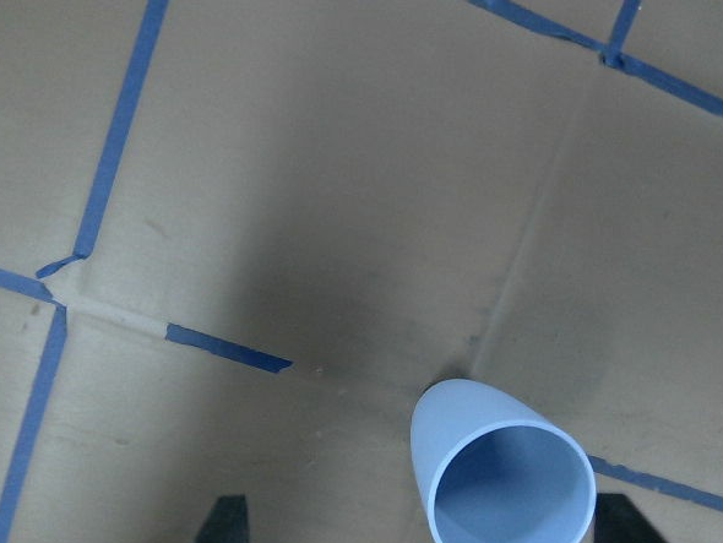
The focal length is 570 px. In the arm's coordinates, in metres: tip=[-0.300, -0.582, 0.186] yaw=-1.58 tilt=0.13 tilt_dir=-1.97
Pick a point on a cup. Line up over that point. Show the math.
Cup: pixel (506, 483)
Spot straight below the gripper: (364, 344)
Error right in the picture ~ 0.079 m
Error up in the picture ~ -0.076 m
Picture right, in the arm's axes = (cos(yaw), sin(yaw)) = (cos(-1.58), sin(-1.58)) = (-0.009, -1.000)
Picture up, in the arm's axes = (-sin(yaw), cos(yaw)) = (1.000, -0.009)
Move = error right * picture right + error up * picture up = 0.079 * (-0.009, -1.000) + (-0.076) * (1.000, -0.009) = (-0.077, -0.078) m
Goal = tip + move = (-0.300, -0.582) + (-0.077, -0.078) = (-0.377, -0.660) m
Length of the move = sqrt((-0.077)**2 + (-0.078)**2) = 0.110 m
Already lined up (within 0.02 m)? 0.110 >= 0.02, so no
